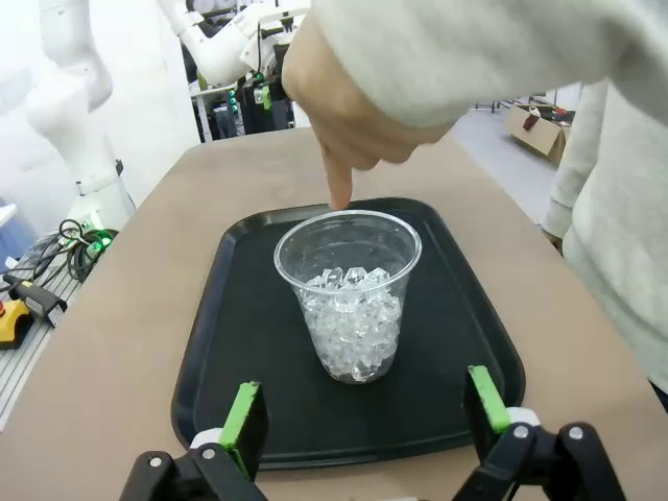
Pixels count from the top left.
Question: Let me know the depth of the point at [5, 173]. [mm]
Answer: approximately 1632 mm

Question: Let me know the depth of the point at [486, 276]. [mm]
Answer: approximately 332 mm

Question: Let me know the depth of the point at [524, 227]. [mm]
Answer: approximately 386 mm

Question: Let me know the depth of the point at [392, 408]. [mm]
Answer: approximately 237 mm

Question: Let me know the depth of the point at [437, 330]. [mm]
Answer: approximately 289 mm

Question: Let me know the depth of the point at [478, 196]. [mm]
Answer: approximately 456 mm

